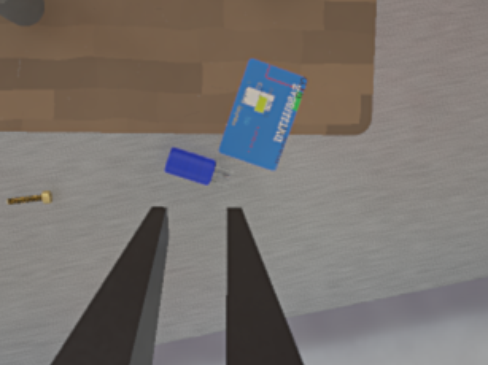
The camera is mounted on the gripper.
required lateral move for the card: Right
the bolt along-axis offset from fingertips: 8 inches
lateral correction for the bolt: Left by 6 inches
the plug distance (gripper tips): 9 inches
